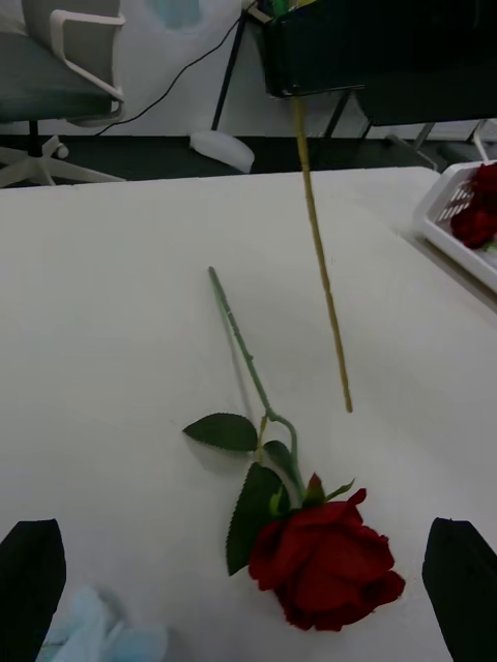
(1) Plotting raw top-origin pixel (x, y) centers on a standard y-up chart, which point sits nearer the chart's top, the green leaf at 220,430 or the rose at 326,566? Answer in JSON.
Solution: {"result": "the rose"}
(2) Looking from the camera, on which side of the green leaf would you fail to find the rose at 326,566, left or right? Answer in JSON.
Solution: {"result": "left"}
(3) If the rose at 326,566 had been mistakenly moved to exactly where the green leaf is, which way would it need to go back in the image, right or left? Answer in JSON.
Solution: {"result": "right"}
